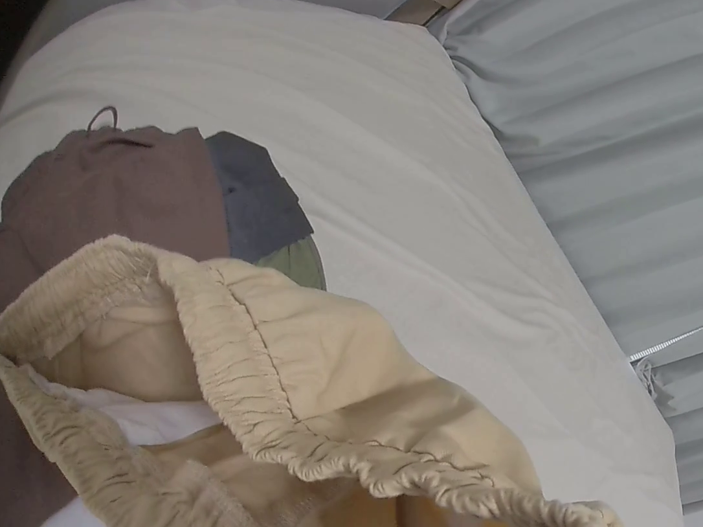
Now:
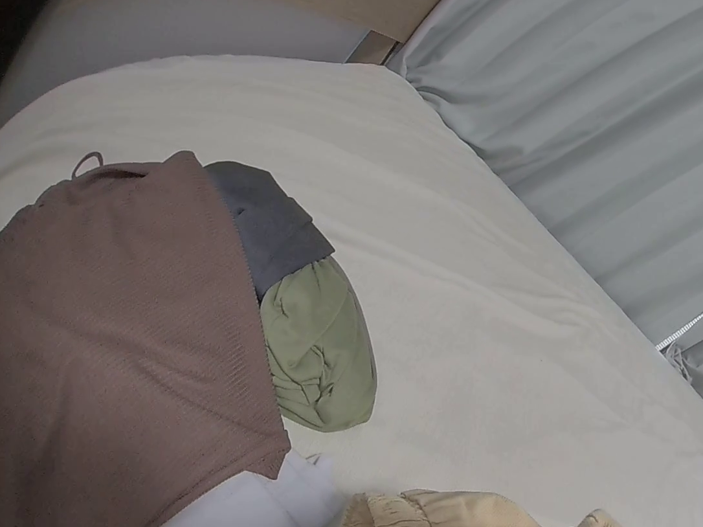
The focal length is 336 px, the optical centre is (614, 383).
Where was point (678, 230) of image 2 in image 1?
[673, 252]
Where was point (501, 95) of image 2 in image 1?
[531, 81]
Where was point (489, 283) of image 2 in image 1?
[464, 275]
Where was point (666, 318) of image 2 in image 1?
[643, 333]
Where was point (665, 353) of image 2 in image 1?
[635, 365]
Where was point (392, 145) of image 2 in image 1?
[405, 117]
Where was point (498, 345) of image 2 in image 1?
[455, 340]
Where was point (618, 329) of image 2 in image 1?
[590, 336]
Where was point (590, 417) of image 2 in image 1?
[530, 422]
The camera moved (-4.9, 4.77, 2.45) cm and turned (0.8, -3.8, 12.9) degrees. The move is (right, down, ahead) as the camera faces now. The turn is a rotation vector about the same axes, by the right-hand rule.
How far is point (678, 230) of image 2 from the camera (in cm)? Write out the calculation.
In image 1: (673, 252)
Lens distortion: too large to triangulate
Depth by eye ≈ 112.0 cm
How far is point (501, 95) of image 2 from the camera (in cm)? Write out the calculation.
In image 1: (531, 81)
Lens distortion: too large to triangulate
Depth by eye ≈ 77.3 cm
